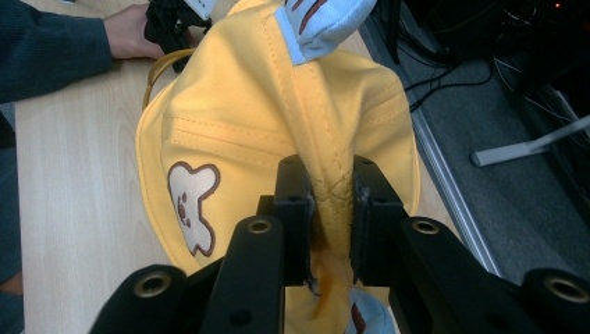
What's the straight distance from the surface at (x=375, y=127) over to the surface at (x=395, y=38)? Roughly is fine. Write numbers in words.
One hundred fifty-nine centimetres

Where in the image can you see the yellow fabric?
(x=333, y=202)

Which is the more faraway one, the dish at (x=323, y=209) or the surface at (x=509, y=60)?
No dish in this image

